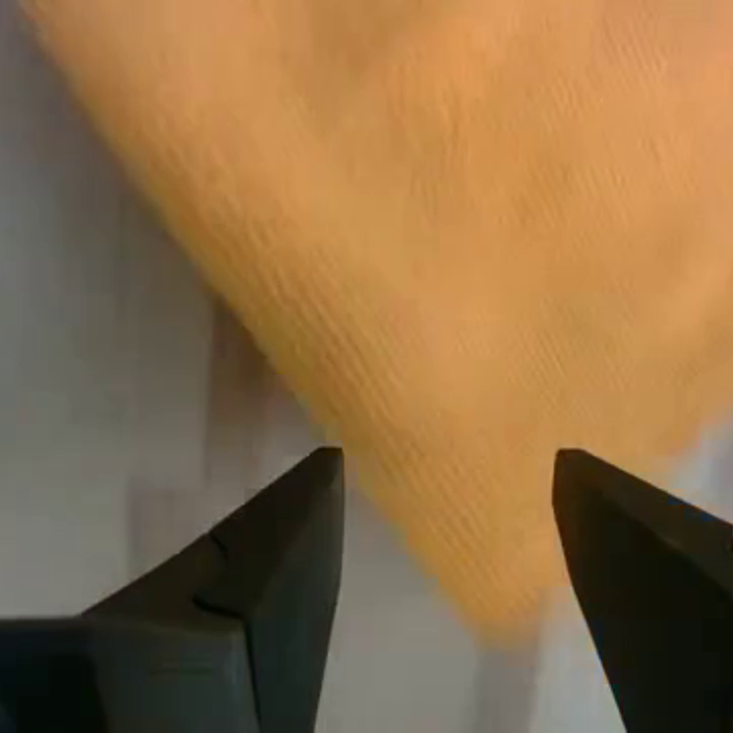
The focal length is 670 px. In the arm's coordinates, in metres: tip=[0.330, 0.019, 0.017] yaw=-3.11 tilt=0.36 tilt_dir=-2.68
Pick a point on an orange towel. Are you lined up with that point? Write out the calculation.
Orange towel: pixel (522, 204)
Where the gripper would land: (409, 425)
Error right in the image ≈ 0.025 m
Error up in the image ≈ 0.044 m
Image right, in the arm's axes = (cos(yaw), sin(yaw)) = (cos(-3.11), sin(-3.11)) = (-1.000, -0.032)
Image up, in the arm's axes = (-sin(yaw), cos(yaw)) = (0.032, -1.000)
Move = error right · image right + error up · image up = 0.025 · (-1.000, -0.032) + 0.044 · (0.032, -1.000) = (-0.024, -0.045) m
New position = tip + move = (0.330, 0.019) + (-0.024, -0.045) = (0.306, -0.026) m
Length of the move = √((-0.024)² + (-0.045)²) = 0.051 m
Lined up (within 0.02 m)? 0.051 ≥ 0.02, so no
